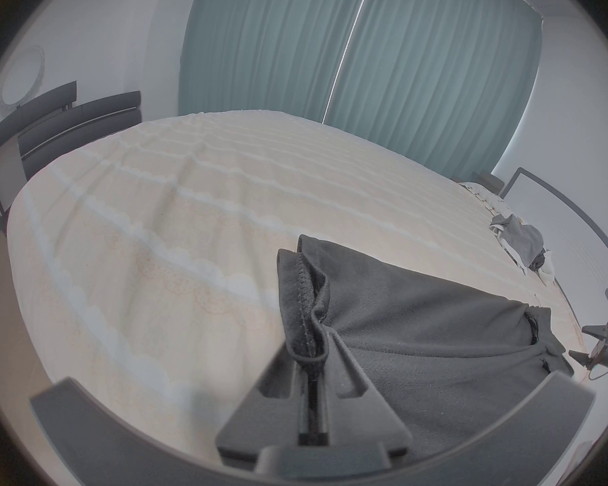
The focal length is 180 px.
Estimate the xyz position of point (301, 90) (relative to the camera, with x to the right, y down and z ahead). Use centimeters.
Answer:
(-3.5, -129.0, 119.1)

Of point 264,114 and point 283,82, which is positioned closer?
point 264,114

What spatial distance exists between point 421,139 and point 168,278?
1.822 m

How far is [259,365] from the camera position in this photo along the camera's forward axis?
8.7 centimetres

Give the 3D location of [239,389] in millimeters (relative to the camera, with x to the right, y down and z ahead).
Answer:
(-36, 79, 75)

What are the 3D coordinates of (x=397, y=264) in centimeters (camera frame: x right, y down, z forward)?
(10.3, 2.4, 17.8)

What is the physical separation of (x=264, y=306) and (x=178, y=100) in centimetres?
249.7

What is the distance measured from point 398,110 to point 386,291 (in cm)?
165.4

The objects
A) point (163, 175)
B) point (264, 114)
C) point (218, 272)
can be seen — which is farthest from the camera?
point (264, 114)

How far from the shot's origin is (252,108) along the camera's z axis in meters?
1.368

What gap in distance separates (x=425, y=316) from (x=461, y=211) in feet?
1.730

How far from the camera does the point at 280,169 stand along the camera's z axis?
0.275 meters

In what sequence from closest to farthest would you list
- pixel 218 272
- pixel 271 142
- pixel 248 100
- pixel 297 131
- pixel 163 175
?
pixel 218 272 < pixel 163 175 < pixel 271 142 < pixel 297 131 < pixel 248 100

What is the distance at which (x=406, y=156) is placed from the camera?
1.341 metres

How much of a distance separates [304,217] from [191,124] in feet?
1.697

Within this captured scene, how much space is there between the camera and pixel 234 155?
278mm

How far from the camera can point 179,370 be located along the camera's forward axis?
72 millimetres

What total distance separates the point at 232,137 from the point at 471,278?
546mm

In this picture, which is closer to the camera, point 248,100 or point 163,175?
point 163,175

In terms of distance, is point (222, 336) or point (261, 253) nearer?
point (222, 336)

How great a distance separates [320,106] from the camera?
4.098 ft

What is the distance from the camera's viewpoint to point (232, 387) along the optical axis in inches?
2.95

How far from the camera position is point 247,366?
85mm
